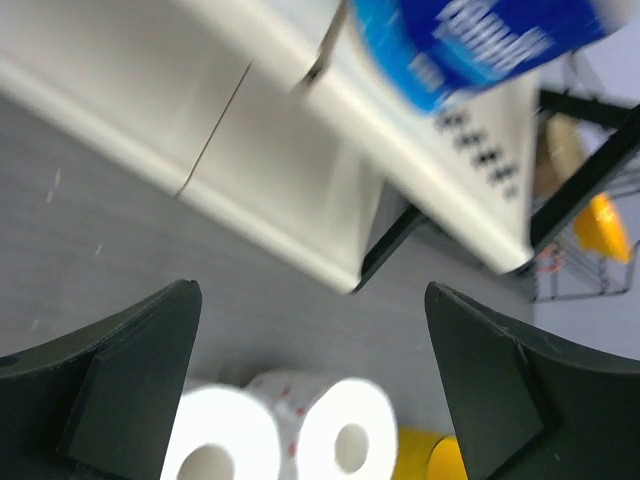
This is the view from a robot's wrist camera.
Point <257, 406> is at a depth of 27.1 cm.
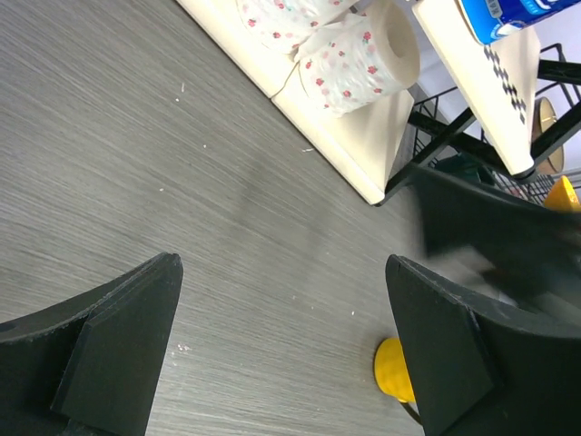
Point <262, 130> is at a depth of 44.9 cm.
